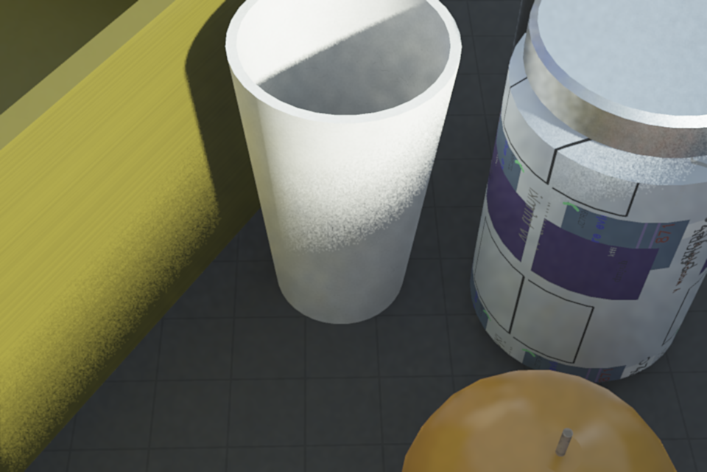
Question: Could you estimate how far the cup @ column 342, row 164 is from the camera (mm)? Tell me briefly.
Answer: Roughly 282 mm.

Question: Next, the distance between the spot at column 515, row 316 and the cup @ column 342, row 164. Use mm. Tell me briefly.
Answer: It's about 87 mm.

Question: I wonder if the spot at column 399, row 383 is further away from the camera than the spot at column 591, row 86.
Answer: Yes

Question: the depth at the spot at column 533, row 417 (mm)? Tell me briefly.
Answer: Approximately 258 mm.

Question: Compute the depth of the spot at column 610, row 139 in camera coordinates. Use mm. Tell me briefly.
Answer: It's roughly 258 mm from the lens.

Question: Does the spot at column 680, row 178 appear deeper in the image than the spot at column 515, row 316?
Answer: No

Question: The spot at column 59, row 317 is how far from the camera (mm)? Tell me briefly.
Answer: Approximately 301 mm.

